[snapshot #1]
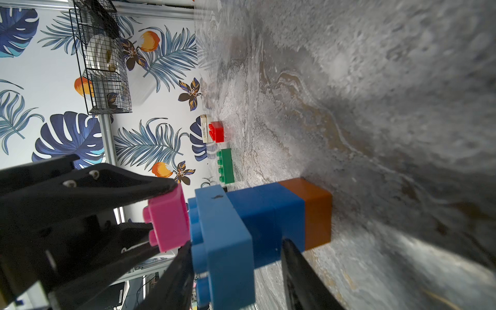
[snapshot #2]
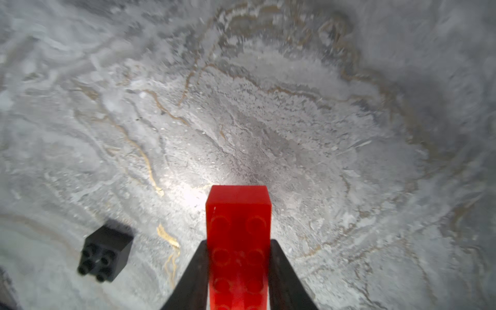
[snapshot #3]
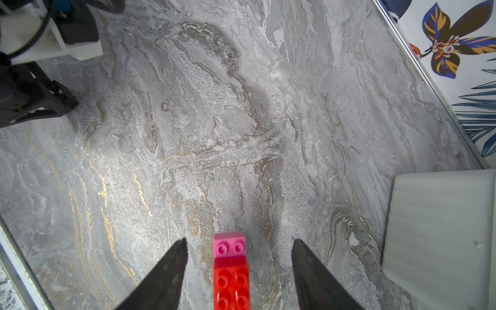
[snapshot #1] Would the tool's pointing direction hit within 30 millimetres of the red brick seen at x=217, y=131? No.
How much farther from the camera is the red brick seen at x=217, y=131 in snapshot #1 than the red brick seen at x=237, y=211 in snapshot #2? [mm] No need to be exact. 291 millimetres.
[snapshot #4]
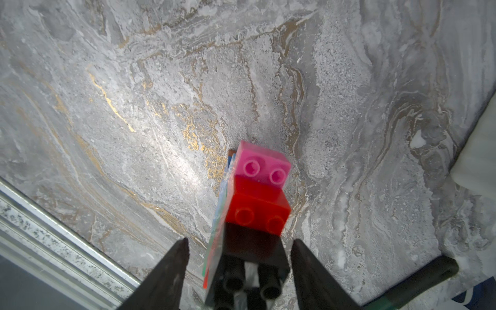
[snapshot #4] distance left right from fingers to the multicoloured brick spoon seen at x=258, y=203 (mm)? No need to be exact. 10 millimetres to the right.
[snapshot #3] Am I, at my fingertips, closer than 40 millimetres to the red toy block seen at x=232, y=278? No.
